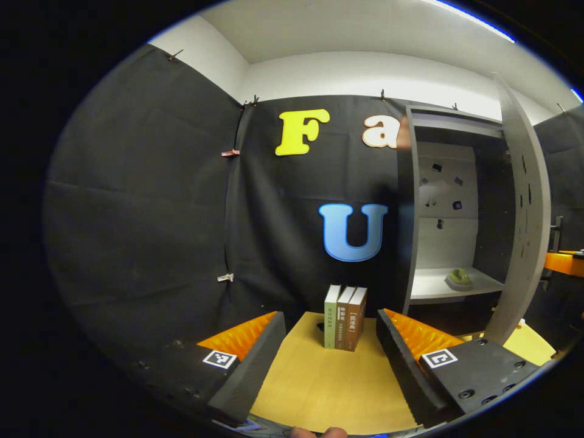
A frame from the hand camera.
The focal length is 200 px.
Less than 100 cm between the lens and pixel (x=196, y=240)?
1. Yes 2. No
1. Yes

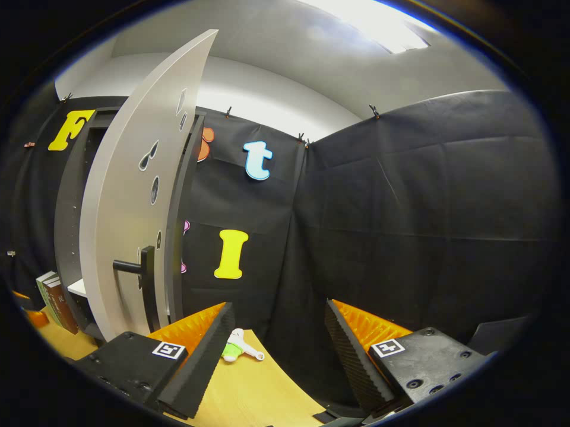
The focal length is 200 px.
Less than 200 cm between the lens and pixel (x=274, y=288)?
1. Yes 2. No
1. Yes

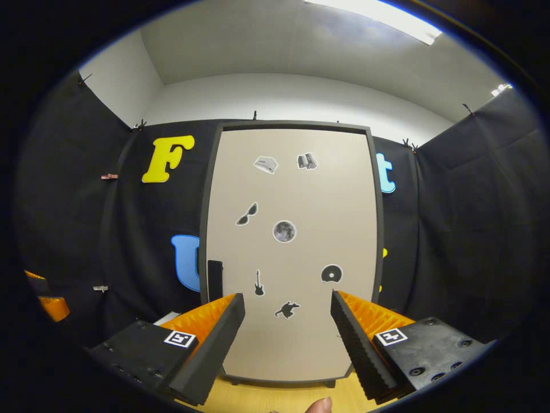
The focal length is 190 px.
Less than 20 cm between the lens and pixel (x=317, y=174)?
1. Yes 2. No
2. No

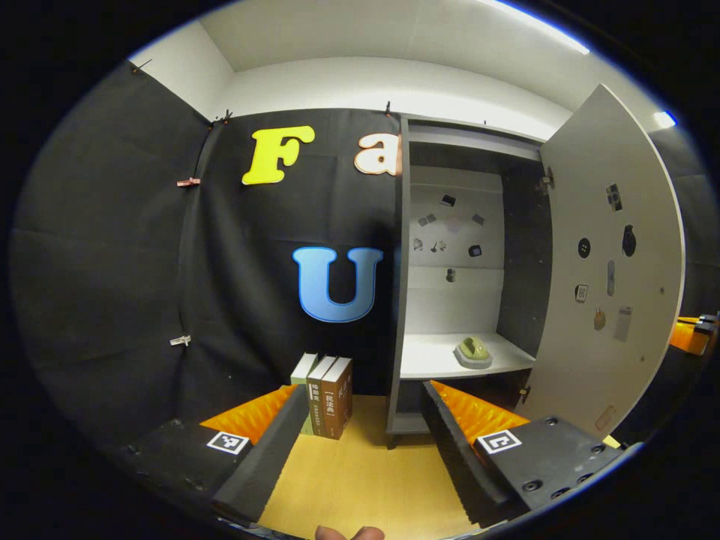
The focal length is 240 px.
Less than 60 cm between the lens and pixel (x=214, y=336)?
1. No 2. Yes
1. No

